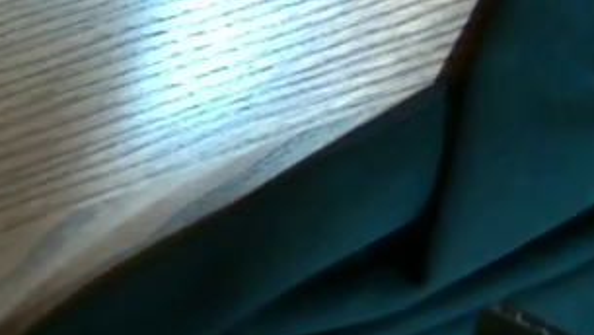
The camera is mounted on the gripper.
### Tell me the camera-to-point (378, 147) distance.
approx. 22.0 centimetres

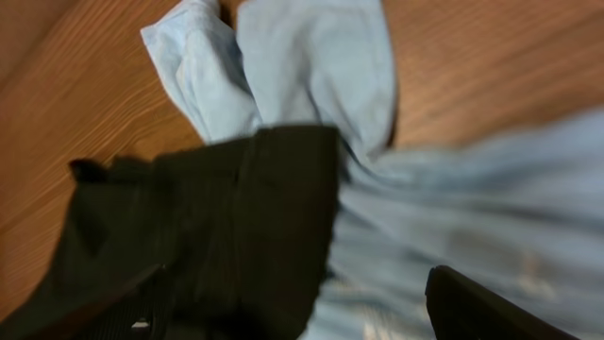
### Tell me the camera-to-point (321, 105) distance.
approx. 20.7 centimetres

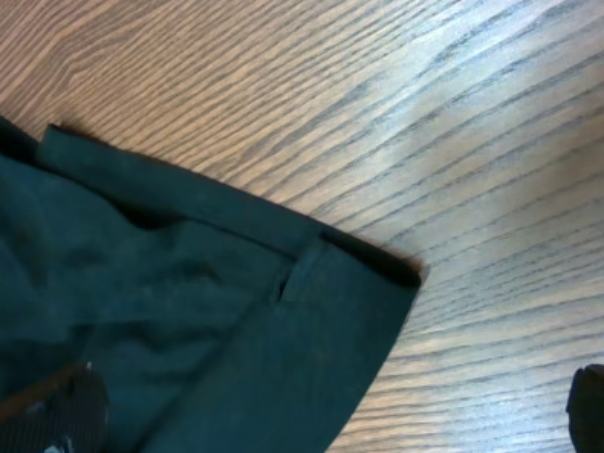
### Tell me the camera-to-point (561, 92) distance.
approx. 18.5 centimetres

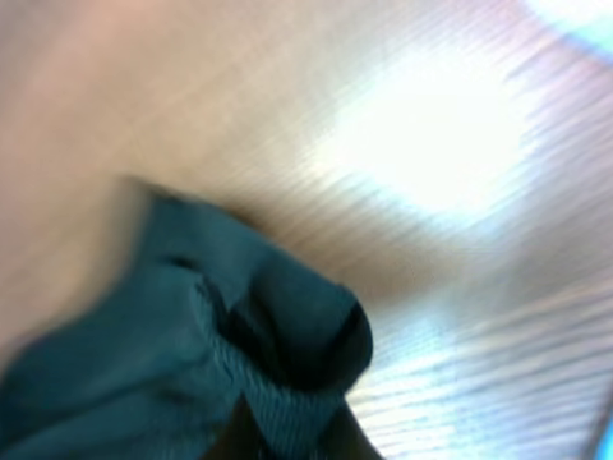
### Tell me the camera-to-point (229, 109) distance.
approx. 27.1 centimetres

